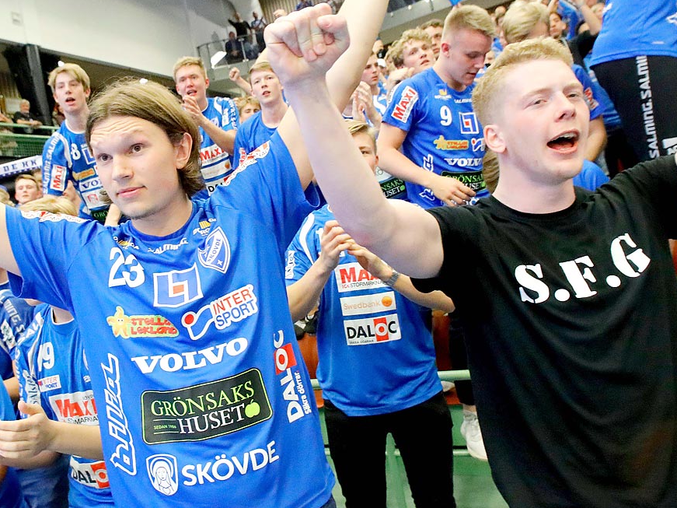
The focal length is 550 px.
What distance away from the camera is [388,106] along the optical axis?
325 cm

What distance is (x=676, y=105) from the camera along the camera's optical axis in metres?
2.26

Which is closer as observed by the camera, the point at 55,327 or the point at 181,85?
the point at 55,327

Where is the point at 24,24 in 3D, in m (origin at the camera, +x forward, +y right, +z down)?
(11.81, -7.64, -5.56)

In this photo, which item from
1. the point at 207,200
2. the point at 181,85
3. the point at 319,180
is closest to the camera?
the point at 319,180

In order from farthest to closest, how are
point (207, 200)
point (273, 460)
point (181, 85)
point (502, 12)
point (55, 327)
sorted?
1. point (502, 12)
2. point (181, 85)
3. point (55, 327)
4. point (207, 200)
5. point (273, 460)

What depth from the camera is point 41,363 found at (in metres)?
2.20

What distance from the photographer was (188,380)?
1.23 metres

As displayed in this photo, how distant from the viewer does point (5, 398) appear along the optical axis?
203cm

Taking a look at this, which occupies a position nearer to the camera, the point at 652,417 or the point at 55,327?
the point at 652,417

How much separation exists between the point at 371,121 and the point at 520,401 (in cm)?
347

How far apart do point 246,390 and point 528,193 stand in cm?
84

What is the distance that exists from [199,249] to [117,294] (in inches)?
9.0

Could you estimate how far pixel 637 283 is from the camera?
1368mm

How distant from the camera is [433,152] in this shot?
3247mm

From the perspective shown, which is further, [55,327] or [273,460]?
[55,327]

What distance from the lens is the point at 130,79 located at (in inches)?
58.6

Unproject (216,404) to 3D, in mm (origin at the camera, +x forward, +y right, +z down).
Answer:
(1227, -288, 338)

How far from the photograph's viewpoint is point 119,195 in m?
1.28

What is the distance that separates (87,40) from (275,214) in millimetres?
15090

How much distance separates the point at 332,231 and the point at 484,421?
648 millimetres

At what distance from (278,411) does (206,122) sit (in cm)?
336

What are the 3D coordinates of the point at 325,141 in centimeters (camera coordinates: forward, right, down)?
(106, -4, -22)
